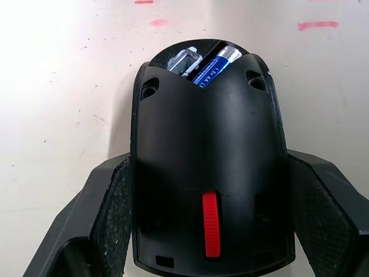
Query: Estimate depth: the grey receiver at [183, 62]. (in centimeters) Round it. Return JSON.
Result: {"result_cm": 10}
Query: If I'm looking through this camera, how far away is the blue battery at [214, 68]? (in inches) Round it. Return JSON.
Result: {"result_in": 4}
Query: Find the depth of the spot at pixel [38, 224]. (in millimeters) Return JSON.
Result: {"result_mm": 104}
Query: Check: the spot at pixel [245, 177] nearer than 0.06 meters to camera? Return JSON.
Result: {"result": false}
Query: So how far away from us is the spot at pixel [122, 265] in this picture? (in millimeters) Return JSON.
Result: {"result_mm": 74}
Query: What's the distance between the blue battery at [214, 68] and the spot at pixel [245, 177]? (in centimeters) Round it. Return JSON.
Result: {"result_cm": 4}
